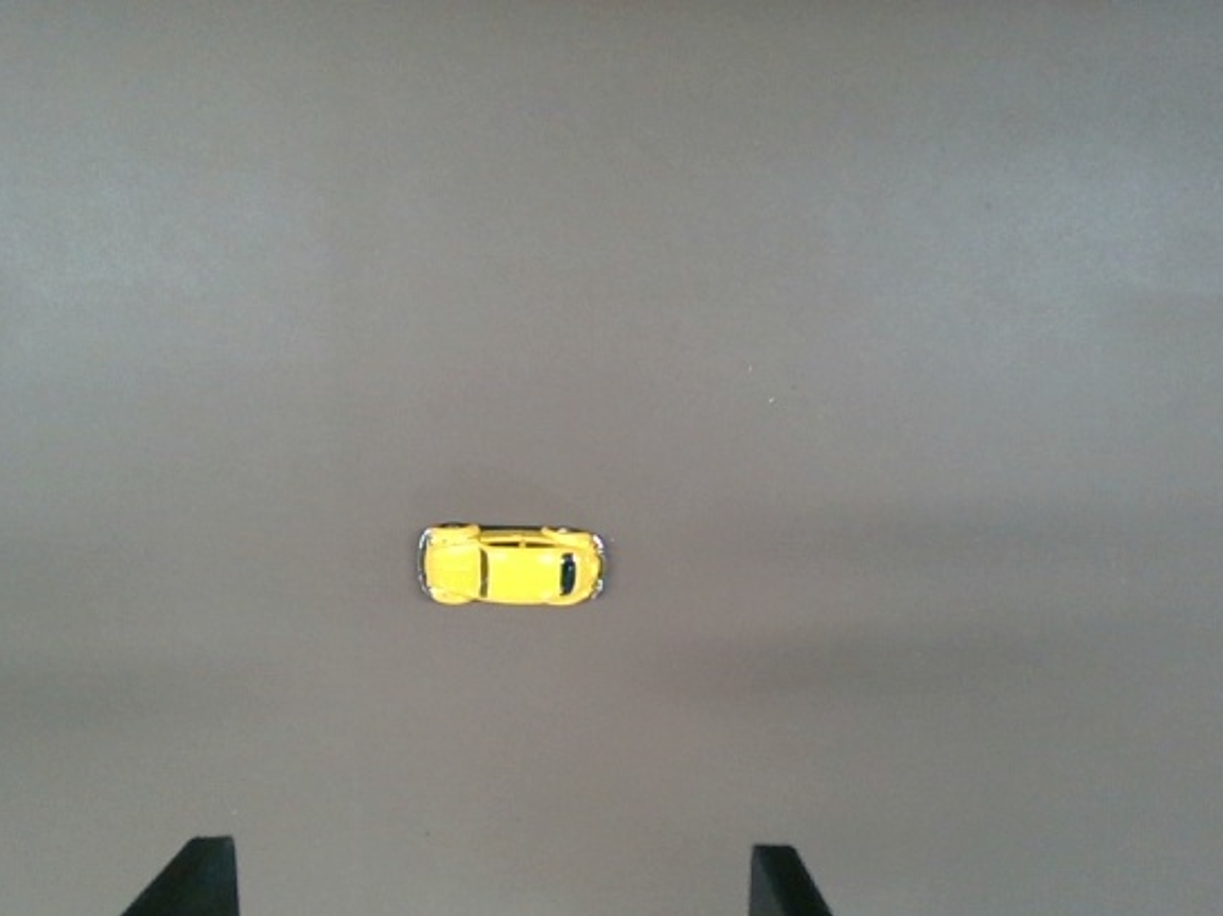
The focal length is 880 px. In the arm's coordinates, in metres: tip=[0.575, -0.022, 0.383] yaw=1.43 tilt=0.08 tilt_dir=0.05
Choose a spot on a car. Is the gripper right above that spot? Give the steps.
Car: pixel (511, 567)
Where the gripper would land: (524, 524)
Error right in the image ~ -0.008 m
Error up in the image ~ -0.020 m
Image right, in the arm's axes = (cos(yaw), sin(yaw)) = (cos(1.43), sin(1.43)) = (0.140, 0.990)
Image up, in the arm's axes = (-sin(yaw), cos(yaw)) = (-0.990, 0.140)
Move = error right * image right + error up * image up = -0.008 * (0.140, 0.990) + (-0.020) * (-0.990, 0.140) = (0.019, -0.011) m
Target = tip + move = (0.575, -0.022) + (0.019, -0.011) = (0.594, -0.033) m
Distance to move = sqrt(0.019**2 + (-0.011)**2) = 0.022 m
Lined up (within 0.02 m)? 0.022 >= 0.02, so no
